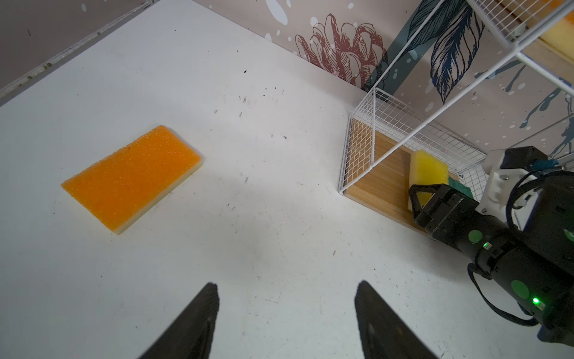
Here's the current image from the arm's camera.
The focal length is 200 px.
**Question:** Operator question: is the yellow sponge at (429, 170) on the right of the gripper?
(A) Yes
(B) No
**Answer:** A

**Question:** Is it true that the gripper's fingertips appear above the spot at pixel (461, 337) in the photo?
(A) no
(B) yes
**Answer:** B

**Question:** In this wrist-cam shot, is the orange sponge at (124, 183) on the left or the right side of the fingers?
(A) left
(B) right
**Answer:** A

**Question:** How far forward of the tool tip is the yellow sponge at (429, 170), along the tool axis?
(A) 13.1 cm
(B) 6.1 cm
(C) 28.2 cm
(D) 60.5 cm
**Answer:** C

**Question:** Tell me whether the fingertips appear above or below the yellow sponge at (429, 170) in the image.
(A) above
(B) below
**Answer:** B

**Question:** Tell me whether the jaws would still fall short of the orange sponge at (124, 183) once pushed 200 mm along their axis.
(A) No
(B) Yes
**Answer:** A

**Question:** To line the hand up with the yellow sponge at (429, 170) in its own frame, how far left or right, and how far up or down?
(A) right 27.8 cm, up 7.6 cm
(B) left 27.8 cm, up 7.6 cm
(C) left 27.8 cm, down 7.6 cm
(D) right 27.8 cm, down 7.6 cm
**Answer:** D

